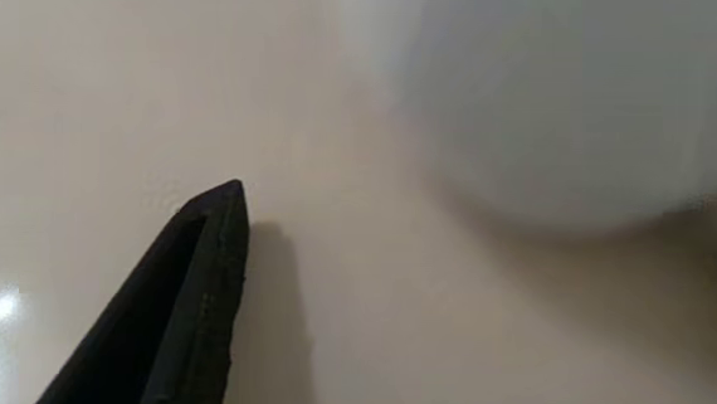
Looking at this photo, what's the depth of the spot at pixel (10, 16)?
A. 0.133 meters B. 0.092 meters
A
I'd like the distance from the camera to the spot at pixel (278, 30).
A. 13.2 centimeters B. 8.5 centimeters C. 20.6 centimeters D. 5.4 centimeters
A
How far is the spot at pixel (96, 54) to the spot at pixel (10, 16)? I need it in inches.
0.6 inches
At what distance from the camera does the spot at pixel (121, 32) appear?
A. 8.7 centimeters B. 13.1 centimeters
B
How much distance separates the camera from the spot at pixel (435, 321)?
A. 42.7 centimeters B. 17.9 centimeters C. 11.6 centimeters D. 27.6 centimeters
C
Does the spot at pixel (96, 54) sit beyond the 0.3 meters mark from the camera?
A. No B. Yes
A
